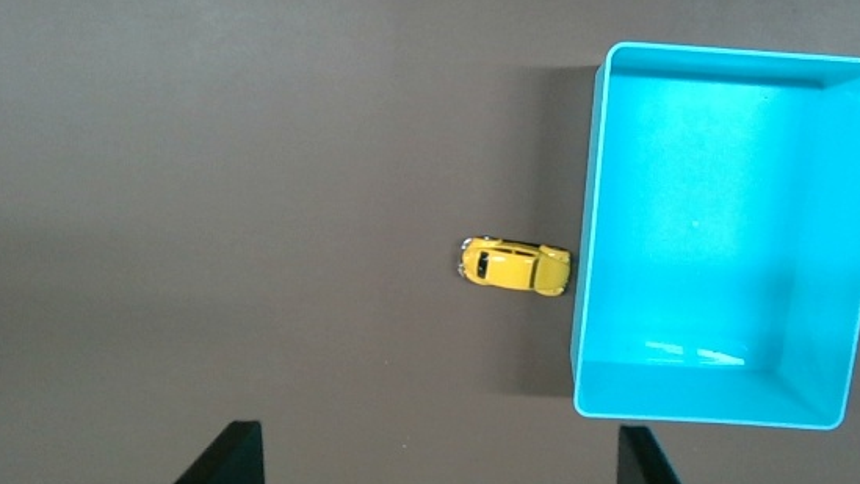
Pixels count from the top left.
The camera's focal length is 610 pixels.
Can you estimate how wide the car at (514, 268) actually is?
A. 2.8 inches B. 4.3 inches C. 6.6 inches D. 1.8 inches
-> D
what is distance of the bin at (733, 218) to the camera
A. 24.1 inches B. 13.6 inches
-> A
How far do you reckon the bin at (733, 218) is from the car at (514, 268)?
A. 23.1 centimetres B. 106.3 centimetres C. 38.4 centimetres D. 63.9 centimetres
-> A
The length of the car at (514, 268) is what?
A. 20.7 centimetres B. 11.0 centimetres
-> B
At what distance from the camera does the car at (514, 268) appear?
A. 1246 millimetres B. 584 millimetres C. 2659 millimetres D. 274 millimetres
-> B
